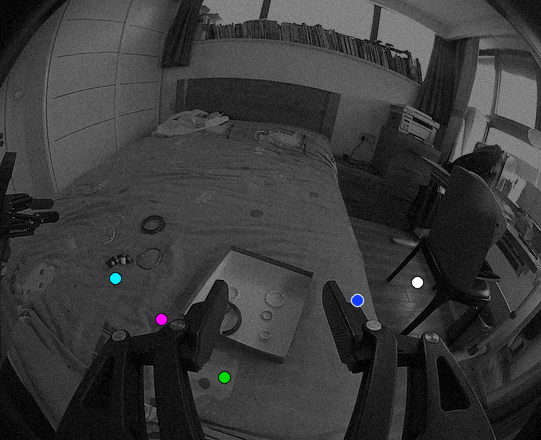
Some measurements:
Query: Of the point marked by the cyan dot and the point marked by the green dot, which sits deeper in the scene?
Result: the point marked by the cyan dot
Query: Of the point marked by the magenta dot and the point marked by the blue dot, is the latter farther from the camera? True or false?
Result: true
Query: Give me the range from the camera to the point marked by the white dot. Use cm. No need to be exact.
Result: 122 centimetres
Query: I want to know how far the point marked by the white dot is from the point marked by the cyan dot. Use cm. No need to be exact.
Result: 165 centimetres
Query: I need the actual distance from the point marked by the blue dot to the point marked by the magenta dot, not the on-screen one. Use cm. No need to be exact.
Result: 43 centimetres
